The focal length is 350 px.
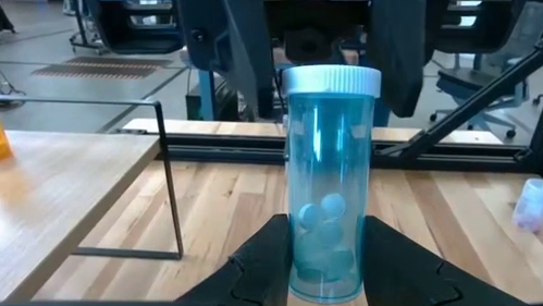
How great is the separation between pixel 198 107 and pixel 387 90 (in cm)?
207.5

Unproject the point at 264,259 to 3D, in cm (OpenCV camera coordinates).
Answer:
(-0.1, 2.3, 7.4)

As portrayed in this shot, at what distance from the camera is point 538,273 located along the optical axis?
1.161 feet

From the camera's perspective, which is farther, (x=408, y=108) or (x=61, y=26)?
(x=61, y=26)

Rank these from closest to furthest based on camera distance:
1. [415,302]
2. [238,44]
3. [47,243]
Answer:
[415,302] < [238,44] < [47,243]

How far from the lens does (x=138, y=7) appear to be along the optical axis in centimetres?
16.9

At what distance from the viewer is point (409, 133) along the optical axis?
0.678m

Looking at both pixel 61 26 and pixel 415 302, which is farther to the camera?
pixel 61 26

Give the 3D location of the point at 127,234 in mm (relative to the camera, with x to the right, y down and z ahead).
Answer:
(-174, 100, 437)

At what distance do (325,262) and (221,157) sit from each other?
1.712ft

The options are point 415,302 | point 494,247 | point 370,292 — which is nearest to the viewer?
point 415,302

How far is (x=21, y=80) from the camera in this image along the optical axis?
4.005 meters

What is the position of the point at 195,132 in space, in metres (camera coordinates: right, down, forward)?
(-0.148, -0.040, 0.711)

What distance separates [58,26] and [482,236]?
6479 millimetres

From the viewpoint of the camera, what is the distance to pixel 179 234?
15.07 inches

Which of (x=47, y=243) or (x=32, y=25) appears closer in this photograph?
(x=47, y=243)

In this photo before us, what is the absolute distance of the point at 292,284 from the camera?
0.317 feet

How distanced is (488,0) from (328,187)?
121 mm

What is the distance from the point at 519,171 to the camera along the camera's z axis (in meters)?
0.549

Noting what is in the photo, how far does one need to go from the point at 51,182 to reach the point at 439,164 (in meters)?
0.528

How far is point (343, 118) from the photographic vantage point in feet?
0.301

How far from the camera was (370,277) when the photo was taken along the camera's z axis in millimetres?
88

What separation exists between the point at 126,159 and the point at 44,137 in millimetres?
99
